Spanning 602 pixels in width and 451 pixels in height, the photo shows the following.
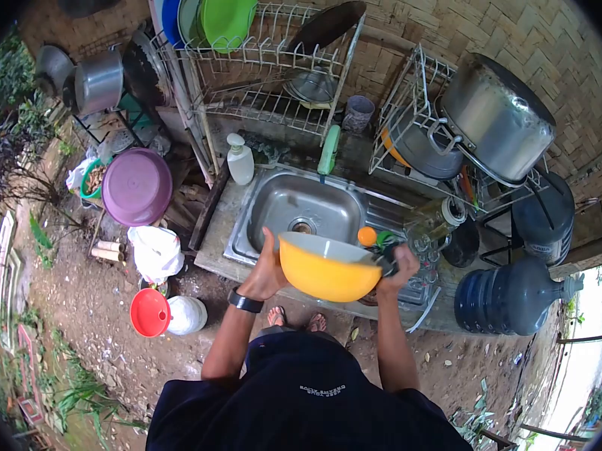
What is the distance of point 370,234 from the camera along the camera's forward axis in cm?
76.0

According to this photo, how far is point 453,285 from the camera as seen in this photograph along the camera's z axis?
2.475 ft

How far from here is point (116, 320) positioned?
1.385m

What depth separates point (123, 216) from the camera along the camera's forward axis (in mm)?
870

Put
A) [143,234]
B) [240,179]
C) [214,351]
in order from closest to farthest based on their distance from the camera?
[214,351] < [240,179] < [143,234]

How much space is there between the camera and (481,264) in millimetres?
768

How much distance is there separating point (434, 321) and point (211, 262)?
83.8cm

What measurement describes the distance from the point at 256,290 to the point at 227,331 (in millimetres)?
93

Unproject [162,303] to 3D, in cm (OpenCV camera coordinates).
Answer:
(-72.7, 40.3, 100.3)

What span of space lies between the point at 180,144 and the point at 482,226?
163.0cm

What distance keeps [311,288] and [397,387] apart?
271 millimetres

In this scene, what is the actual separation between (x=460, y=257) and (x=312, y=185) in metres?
0.668

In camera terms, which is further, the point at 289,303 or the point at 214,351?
the point at 289,303

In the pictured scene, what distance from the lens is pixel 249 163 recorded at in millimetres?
745

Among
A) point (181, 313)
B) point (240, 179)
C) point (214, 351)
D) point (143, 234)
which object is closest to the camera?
point (214, 351)

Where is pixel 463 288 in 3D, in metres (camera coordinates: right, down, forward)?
(0.627, 0.238, 0.708)

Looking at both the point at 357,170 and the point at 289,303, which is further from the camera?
the point at 289,303

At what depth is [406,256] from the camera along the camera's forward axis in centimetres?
35.4

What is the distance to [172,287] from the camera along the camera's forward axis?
1.486 m

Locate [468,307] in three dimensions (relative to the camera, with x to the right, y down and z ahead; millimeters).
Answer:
(603, 292, 631)

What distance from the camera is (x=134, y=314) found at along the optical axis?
881 millimetres

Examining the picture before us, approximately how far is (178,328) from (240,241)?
81.9 centimetres
